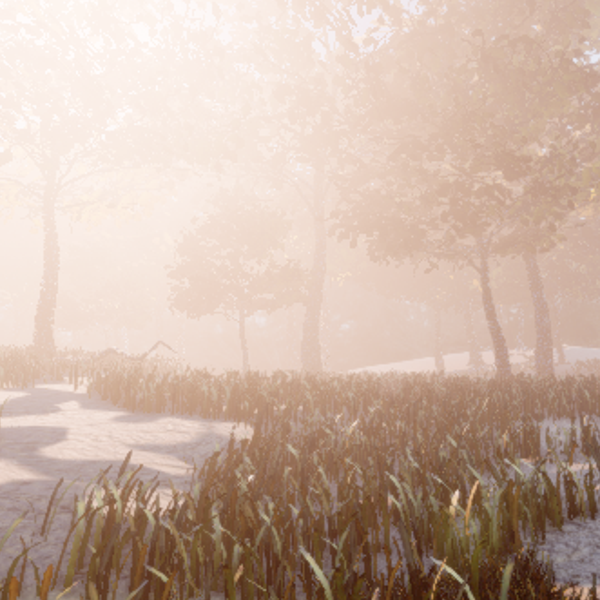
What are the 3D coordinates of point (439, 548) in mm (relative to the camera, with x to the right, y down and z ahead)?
(1969, 3447, 7933)

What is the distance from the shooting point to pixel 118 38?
88.3 ft

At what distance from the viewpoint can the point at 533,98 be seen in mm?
34175

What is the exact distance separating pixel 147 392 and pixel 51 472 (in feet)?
28.6

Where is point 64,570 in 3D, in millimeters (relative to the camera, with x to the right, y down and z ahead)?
(-2937, 3411, 7616)

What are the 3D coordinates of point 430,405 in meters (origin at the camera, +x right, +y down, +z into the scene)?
(4.71, 3.72, 20.29)

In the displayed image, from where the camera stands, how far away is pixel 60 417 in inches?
679

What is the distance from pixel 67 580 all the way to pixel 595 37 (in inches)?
2209

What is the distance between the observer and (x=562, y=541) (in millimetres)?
8076

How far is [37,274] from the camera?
65943mm

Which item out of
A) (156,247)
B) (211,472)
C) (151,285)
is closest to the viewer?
(211,472)

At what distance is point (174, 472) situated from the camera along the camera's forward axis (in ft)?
43.2

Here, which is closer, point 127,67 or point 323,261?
point 127,67

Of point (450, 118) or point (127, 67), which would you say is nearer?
point (127, 67)

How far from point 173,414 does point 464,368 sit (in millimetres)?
62836

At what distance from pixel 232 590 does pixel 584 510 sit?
6.30 metres

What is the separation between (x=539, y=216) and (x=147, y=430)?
2647 cm

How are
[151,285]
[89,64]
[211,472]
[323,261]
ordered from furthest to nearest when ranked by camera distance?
[151,285]
[323,261]
[89,64]
[211,472]

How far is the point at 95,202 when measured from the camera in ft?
116

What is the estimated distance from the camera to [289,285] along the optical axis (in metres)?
40.8

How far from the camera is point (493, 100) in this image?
119 feet

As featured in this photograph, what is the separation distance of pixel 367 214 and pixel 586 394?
54.4ft
